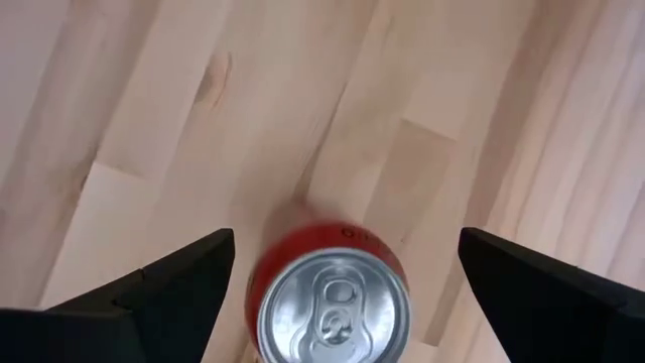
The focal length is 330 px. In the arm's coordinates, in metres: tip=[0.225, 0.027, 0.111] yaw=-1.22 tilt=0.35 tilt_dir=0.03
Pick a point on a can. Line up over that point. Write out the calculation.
Can: at (328, 307)
Going straight down, the gripper lands at: (316, 205)
Gap right in the picture ≈ -0.005 m (measured parallel to the ground, though from here the point appears right of the landing spot)
Gap up in the picture ≈ -0.033 m
Picture right, in the arm's axes = (cos(yaw), sin(yaw)) = (cos(-1.22), sin(-1.22)) = (0.344, -0.939)
Picture up, in the arm's axes = (-sin(yaw), cos(yaw)) = (0.939, 0.344)
Move = gap right × picture right + gap up × picture up = -0.005 × (0.344, -0.939) + (-0.033) × (0.939, 0.344) = (-0.033, -0.007) m
Target = tip + move = (0.225, 0.027) + (-0.033, -0.007) = (0.192, 0.020) m
Distance to move = √((-0.033)² + (-0.007)²) = 0.034 m
Lined up before moving (within 0.02 m)? 0.034 ≥ 0.02, so no
